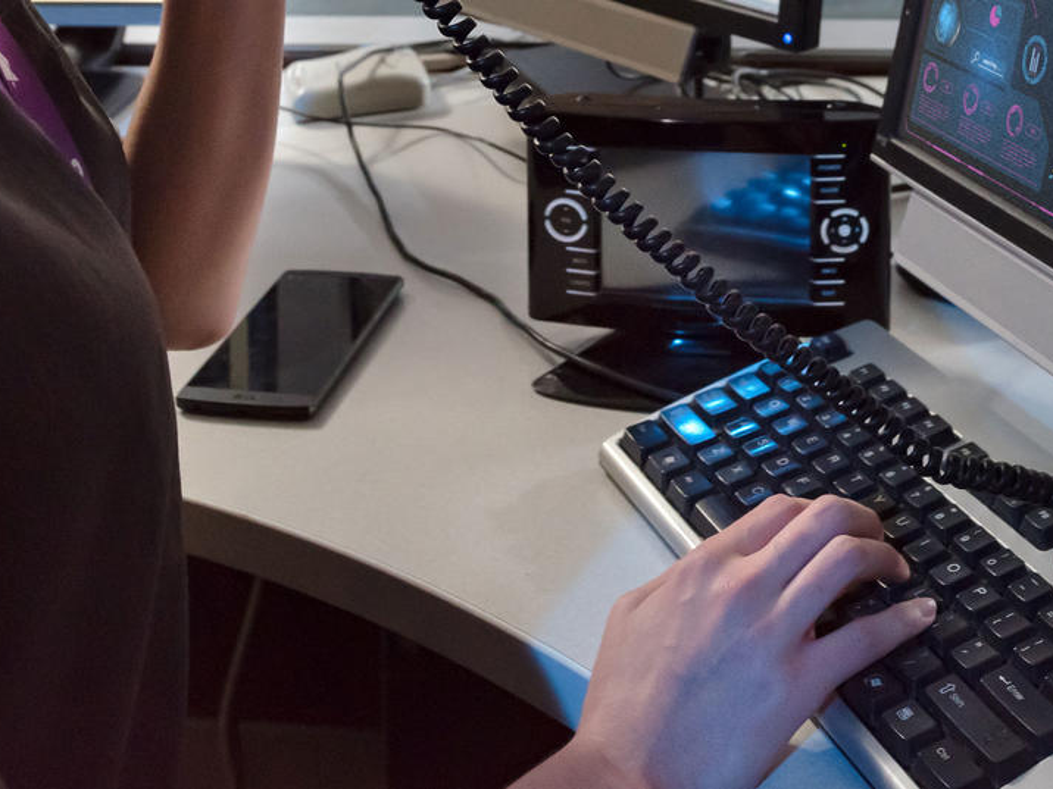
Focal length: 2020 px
depth of the small screen stand
Tell me briefly. Answer: Close to 46.6 inches.
Could you figure out which of the smartphone on desk and the point at (247, 632) is farther away? Answer in a sentence. Answer: The more distant is the point at (247, 632).
does the camera sit more than 71 inches from the point at (756, 591)
Reply YES or NO. Answer: NO
Depth to the point at (803, 166), please. Answer in a sentence. Answer: I'd say 45.8 inches.
